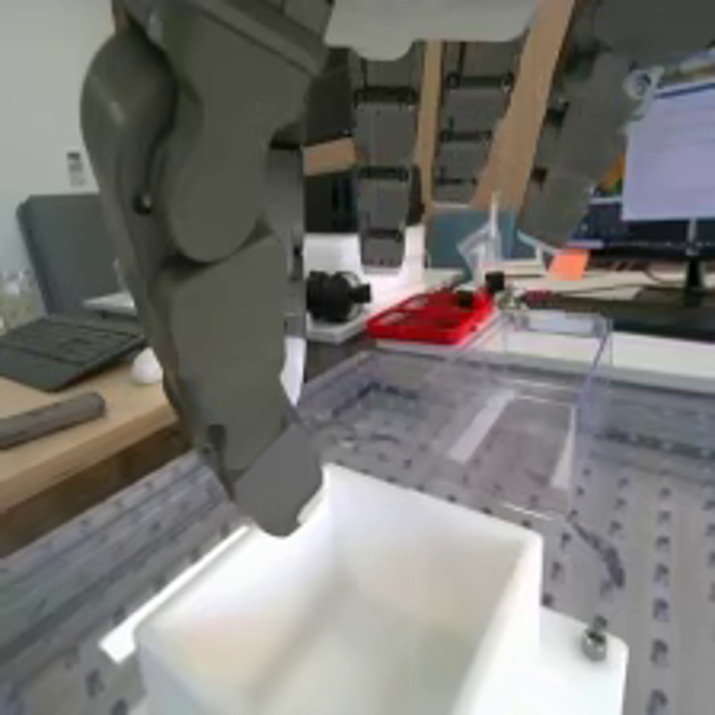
- Who's farther from the camera here, the spot at pixel column 94, row 659 or the spot at pixel column 534, row 579?
- The spot at pixel column 94, row 659.
- Of the two, the spot at pixel column 11, row 362 and the spot at pixel column 512, row 151, which one is farther back?
- The spot at pixel column 512, row 151.
- What's the camera depth reading for the spot at pixel column 378, row 419? I need it in meters. No need to be exact.
- 0.42 m.
- At what distance from the camera does the spot at pixel column 55, row 193 appear? I need it in meters. No need to be exact.
- 3.21 m.
- Depth estimate for the spot at pixel column 23, row 75, please. I need it in meters. No need to be exact.
- 3.04 m.
- What's the spatial distance between the spot at pixel column 378, row 419 and the spot at pixel column 55, row 193? I need it in meters. No need to be exact.
- 3.73 m.
